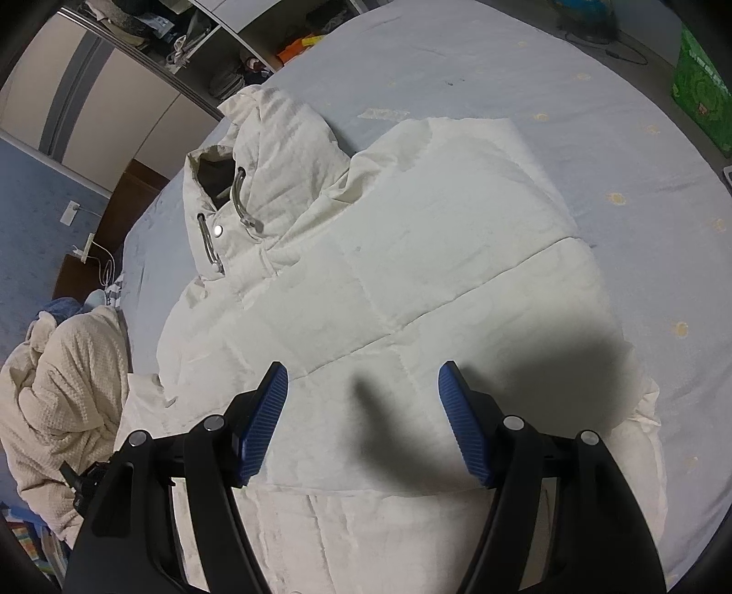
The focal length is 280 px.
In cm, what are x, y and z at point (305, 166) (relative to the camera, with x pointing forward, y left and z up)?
(24.2, 5.5, 12.5)

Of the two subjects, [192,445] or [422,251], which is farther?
[422,251]

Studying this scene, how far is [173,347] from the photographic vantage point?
1.070 feet

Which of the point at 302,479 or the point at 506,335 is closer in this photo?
the point at 506,335

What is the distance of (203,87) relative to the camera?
3.434ft

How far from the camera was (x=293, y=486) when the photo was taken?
0.625 ft

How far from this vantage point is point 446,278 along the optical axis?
154 mm

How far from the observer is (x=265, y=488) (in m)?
0.203

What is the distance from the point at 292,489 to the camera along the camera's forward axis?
19.0 centimetres

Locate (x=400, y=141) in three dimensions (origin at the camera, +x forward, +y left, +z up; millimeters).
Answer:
(213, -31, 133)

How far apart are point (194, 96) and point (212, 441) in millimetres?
1589

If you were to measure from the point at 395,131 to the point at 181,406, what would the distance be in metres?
0.396

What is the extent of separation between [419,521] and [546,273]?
0.164 metres

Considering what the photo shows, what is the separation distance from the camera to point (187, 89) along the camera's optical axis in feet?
2.974

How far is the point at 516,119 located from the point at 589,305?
0.195 metres

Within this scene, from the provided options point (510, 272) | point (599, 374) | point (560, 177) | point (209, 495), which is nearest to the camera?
point (209, 495)

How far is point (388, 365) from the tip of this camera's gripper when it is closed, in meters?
0.043

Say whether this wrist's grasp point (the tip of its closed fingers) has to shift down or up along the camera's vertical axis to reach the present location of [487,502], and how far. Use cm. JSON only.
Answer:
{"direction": "down", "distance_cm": 8.3}

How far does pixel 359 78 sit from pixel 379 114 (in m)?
0.137

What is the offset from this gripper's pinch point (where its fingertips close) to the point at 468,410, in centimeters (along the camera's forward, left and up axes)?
(-4.4, -3.4, -0.1)

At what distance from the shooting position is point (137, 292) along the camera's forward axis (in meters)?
0.638

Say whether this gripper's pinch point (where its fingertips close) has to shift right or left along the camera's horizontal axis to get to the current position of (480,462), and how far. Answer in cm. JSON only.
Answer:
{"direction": "right", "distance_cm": 3.3}

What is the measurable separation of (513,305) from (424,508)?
0.134 metres

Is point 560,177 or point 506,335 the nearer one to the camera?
point 506,335

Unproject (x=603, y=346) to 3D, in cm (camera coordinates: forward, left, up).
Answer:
(9.6, -11.2, -2.2)

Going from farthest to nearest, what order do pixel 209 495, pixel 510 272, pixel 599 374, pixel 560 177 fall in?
1. pixel 560 177
2. pixel 510 272
3. pixel 599 374
4. pixel 209 495

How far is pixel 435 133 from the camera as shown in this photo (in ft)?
0.662
